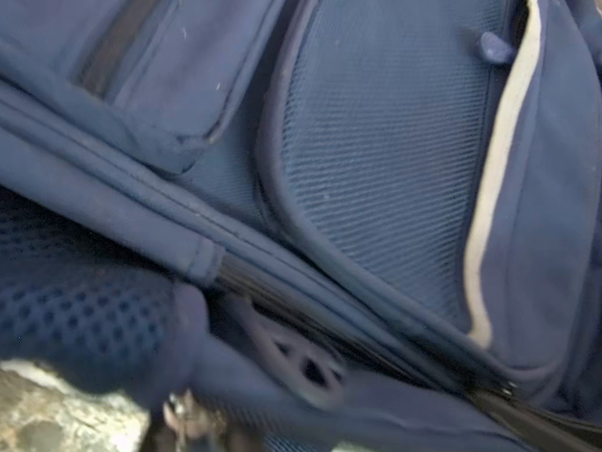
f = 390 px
**Relative to the camera, is point (598, 362) farther off than point (449, 325)? (yes/no)**
Yes.

**Camera-to-point (512, 307) range? Report lengths in centimetres.**
17.2 cm.

**Work out how far point (10, 383) is from the camera's viewpoint. Report lengths in centimetres.**
12.6 cm.

**What's the camera depth reading for point (500, 66)? Report lengths in centimetres.**
22.0 cm.

**Quick one: depth of point (427, 24)? Report lengths in centimetres.**
18.9 cm.

